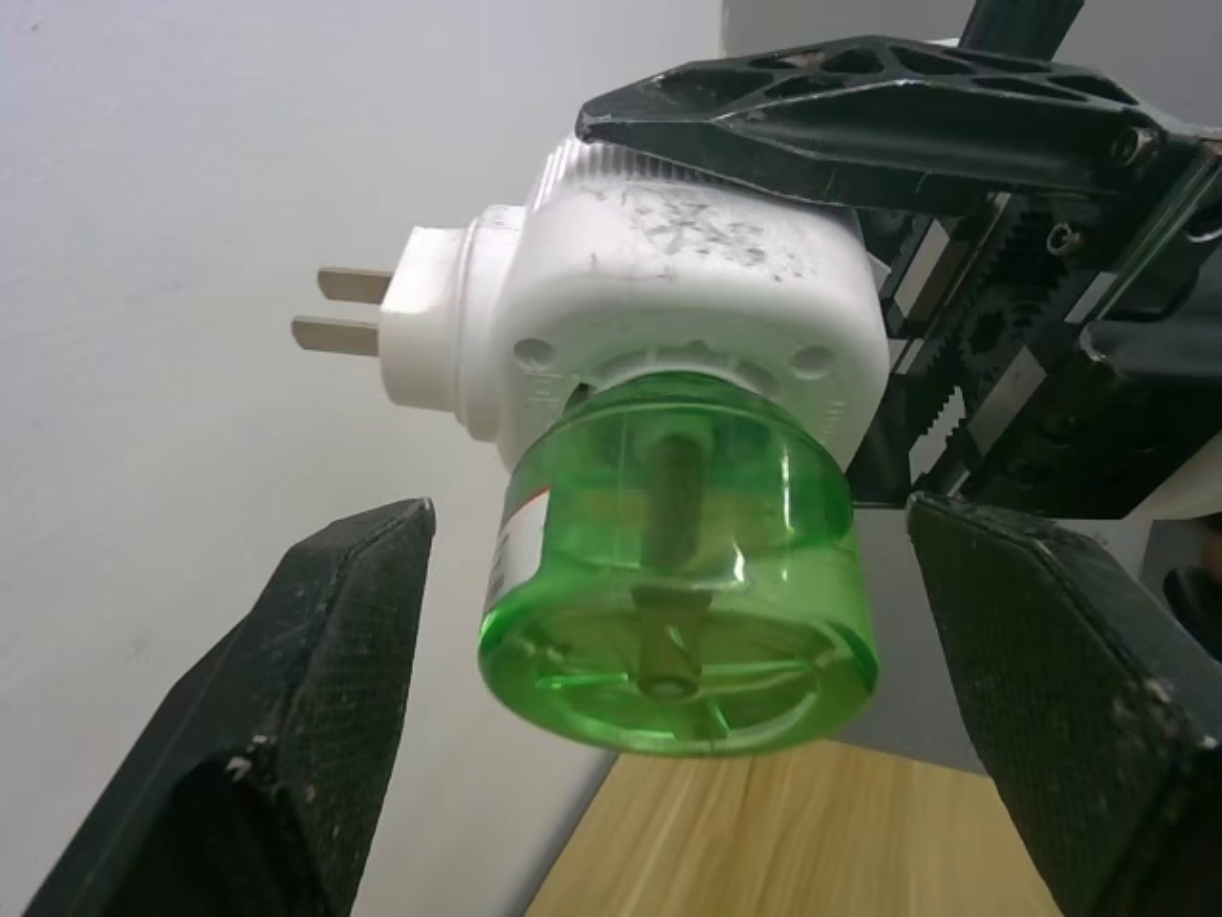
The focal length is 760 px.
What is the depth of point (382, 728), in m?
0.08
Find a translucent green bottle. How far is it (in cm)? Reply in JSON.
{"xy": [676, 593], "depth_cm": 7.6}
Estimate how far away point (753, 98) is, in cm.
9.2
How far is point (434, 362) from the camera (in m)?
0.10
